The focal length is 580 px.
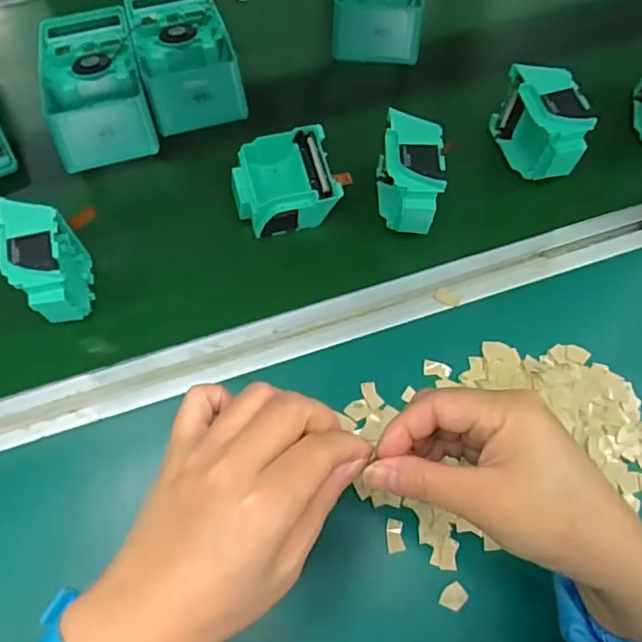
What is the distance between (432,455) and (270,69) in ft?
1.284

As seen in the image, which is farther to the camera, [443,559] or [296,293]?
[296,293]

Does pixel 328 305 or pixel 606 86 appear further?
pixel 606 86

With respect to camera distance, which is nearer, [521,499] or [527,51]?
[521,499]

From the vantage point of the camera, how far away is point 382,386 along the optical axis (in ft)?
1.422

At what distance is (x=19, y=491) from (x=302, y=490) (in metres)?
0.251

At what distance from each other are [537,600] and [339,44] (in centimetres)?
46.7

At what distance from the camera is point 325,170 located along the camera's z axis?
1.540 ft

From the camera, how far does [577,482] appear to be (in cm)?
26.8

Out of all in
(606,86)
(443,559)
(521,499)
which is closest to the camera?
(521,499)

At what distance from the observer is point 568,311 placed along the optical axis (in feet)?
1.511

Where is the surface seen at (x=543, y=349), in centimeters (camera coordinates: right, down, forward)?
(17.0, 2.2, 44.4)

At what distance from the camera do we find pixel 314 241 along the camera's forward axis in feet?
1.613

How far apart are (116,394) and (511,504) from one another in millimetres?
287

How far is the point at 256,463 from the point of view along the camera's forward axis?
247 mm

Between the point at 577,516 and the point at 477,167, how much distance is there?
1.130ft

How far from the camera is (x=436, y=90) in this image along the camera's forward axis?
562mm

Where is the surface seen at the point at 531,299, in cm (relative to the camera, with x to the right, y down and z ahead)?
(16.7, -1.7, 46.2)

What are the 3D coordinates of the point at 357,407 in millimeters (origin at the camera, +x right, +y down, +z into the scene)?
(27, 63, 425)

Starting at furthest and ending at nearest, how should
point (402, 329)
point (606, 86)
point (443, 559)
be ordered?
point (606, 86) > point (402, 329) > point (443, 559)

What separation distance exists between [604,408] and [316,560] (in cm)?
23.5

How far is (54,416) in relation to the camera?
416mm

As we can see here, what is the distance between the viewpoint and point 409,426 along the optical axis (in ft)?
0.961
